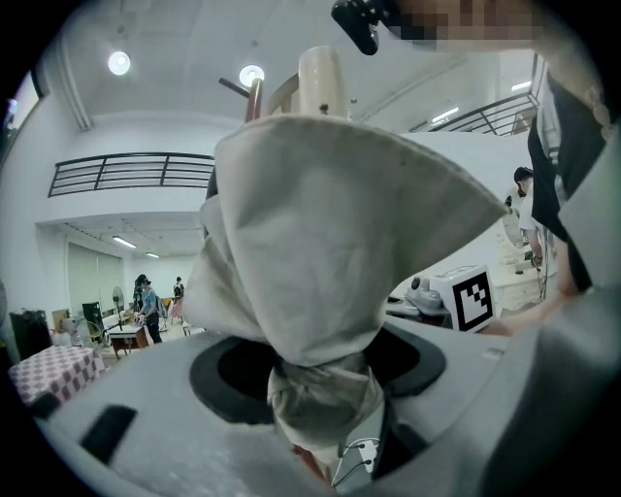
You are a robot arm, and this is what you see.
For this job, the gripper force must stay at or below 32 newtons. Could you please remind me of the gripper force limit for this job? The gripper force limit is 32 newtons.
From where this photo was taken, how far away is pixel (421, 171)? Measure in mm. around 54 mm
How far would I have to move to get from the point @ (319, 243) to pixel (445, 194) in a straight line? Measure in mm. around 67 mm
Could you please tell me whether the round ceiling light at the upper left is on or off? The round ceiling light is on.
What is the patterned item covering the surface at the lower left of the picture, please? A checkered tablecloth.
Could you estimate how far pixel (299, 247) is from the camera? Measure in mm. around 61 mm
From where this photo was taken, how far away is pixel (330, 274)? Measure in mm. around 64 mm
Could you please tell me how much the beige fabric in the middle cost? I'm sorry, but the photo can't show how much the fabric cost.
